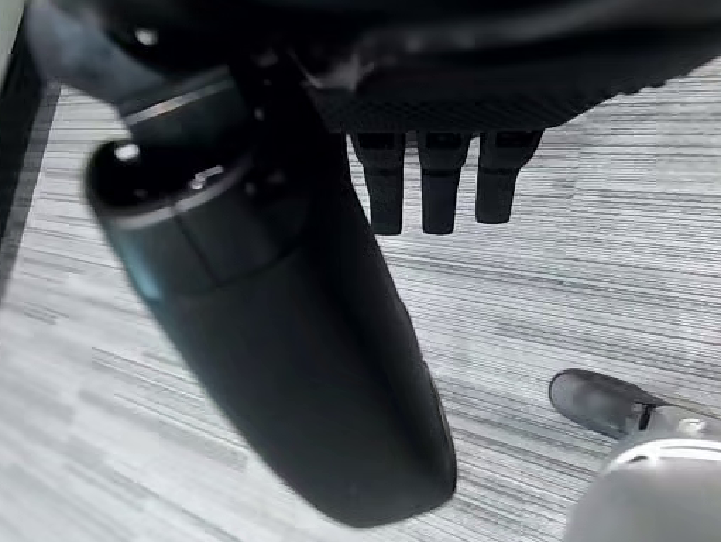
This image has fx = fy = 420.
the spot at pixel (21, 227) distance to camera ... 162.9 centimetres
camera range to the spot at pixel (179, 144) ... 6.4 centimetres
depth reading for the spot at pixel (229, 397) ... 8.1 centimetres
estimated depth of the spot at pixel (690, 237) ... 51.8 centimetres
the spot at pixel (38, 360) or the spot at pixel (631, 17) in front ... the spot at pixel (631, 17)
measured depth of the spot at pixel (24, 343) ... 143.3 centimetres
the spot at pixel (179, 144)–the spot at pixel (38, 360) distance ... 163.0 centimetres
